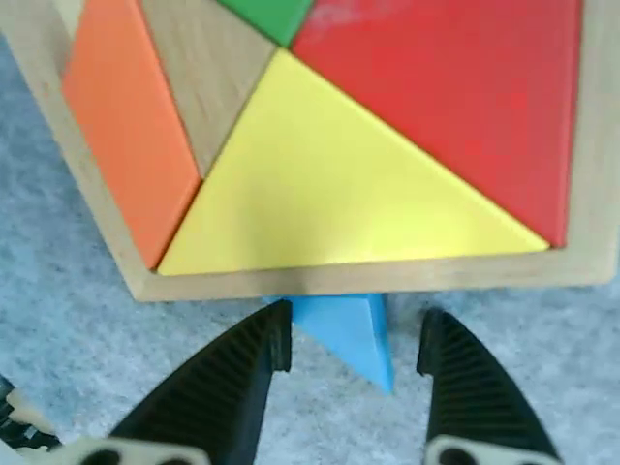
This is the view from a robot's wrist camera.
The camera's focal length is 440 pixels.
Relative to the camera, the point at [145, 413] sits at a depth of 8.1 centimetres.
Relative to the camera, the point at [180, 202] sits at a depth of 10.5 centimetres.
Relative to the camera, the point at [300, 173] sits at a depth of 9.5 centimetres.
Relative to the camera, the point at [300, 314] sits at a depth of 12.0 centimetres.
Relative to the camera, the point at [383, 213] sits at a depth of 9.6 centimetres.
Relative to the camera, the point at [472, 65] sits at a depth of 7.8 centimetres.
